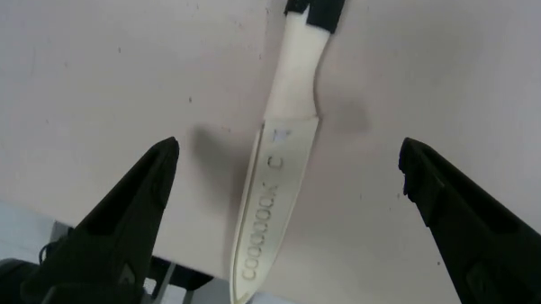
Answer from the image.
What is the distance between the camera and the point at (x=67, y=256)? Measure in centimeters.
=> 6.7 centimeters
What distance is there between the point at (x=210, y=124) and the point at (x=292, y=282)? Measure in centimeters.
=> 9.5 centimeters
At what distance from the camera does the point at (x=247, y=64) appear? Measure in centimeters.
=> 12.5 centimeters
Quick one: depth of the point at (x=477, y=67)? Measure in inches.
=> 5.1 inches
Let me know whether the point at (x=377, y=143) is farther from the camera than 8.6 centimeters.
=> Yes
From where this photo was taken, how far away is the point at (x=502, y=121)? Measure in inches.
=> 5.4 inches
